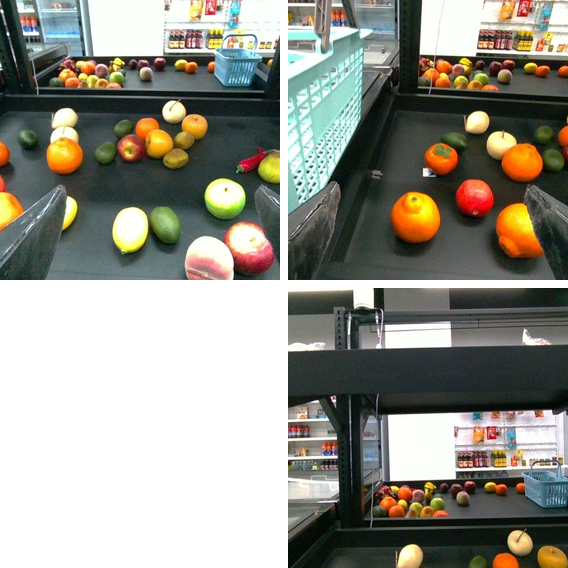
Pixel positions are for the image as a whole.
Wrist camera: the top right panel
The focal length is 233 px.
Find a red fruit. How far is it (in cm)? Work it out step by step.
Location: (475, 197)
Endpoints: (455, 198), (494, 198)
Apparent size = 494 - 455 = 39 px
Real size: about 8.3 cm
Depth = focal length * real size / apparent size = 233 * 8.3 / 39 = 49.6 cm
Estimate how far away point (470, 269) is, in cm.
41.6
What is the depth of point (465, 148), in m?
0.718
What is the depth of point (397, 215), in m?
0.442
